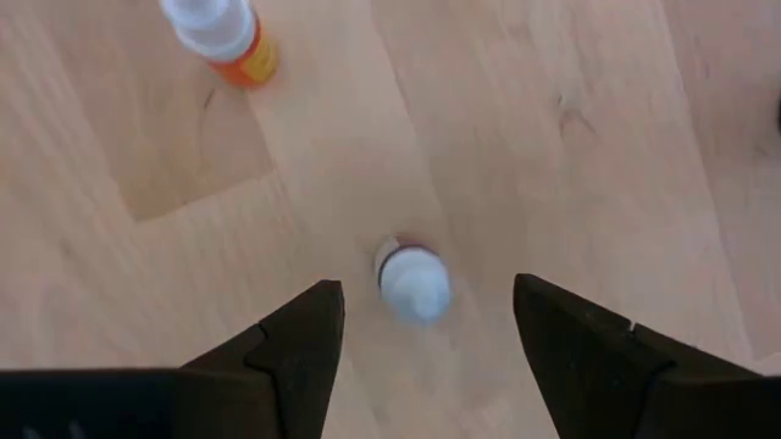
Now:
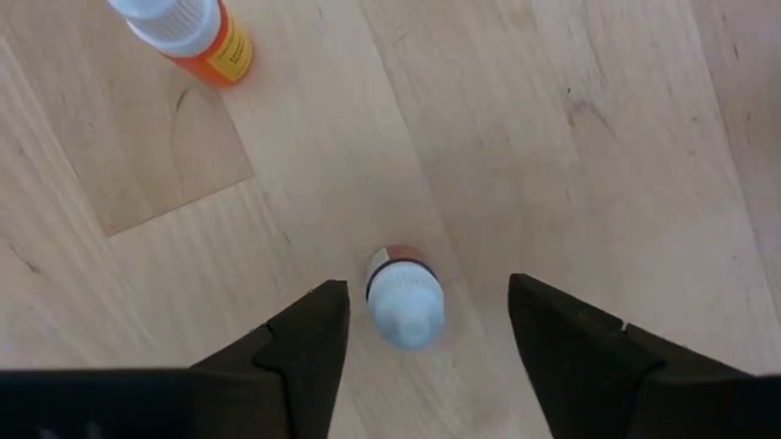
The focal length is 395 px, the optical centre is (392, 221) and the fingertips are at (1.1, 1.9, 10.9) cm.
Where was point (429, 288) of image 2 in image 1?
[436, 271]
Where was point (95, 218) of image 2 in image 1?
[126, 206]
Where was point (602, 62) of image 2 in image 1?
[589, 76]
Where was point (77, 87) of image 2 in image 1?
[114, 88]
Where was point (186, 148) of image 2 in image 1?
[212, 142]
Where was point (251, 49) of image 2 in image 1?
[277, 54]
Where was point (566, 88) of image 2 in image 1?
[558, 97]
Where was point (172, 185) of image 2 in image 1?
[199, 176]
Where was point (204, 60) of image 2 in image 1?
[238, 66]
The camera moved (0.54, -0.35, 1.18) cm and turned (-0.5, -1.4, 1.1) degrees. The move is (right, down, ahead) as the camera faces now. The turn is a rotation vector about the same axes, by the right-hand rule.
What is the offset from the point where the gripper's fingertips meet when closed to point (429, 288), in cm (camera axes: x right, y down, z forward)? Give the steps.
Same point in image 1: (436, 271)
Lens distortion: small
With the camera's turn undone = (436, 271) rotated by (0.5, 1.4, -1.1) degrees = (447, 267)
Parallax in y = 267 - 288 = -21 px
Pixels from centre = 267 - 221 = 46 px
Depth = (focal length * move down - pixels from centre * move ahead) / parallax = (395 * (-0.35) - 46 * 1.18) / (-21) = (-138.25 - 54.28) / (-21) = -192.53 / (-21) = 9.2 cm
Right of the camera = (x - centre x) * depth / focal length = (429 - 392) * 9.2 / 395 = 0.9 cm
Down from the camera = (y - centre y) * depth / focal length = (288 - 221) * 9.2 / 395 = 1.6 cm
Offset = (right, down, depth) - fingertips = (0.9, 1.6, 9.2) - (1.1, 1.9, 10.9) = (-0.2, -0.3, -1.7) cm
Between the fingers? yes
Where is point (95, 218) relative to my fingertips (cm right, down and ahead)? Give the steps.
Same point in image 1: (126, 206)
Lens distortion: small
With the camera's turn undone = (126, 206) rotated by (0.5, 1.4, -1.1) degrees = (139, 208)
Parallax in x = 139 - 95 = 44 px
Pixels from centre = 139 - 392 = -253 px
Depth = (focal length * move right - pixels from centre * move ahead) / parallax = (395 * 0.54 - (-253) * 1.18) / 44 = (213.3 - (-298.54)) / 44 = 511.84 / 44 = 11.6 cm
Right of the camera = (x - centre x) * depth / focal length = (95 - 392) * 11.6 / 395 = -8.7 cm
Down from the camera = (y - centre y) * depth / focal length = (218 - 221) * 11.6 / 395 = -0.1 cm
Offset = (right, down, depth) - fingertips = (-8.7, -0.1, 11.6) - (1.1, 1.9, 10.9) = (-9.8, -2.0, 0.7) cm
Between the fingers? no
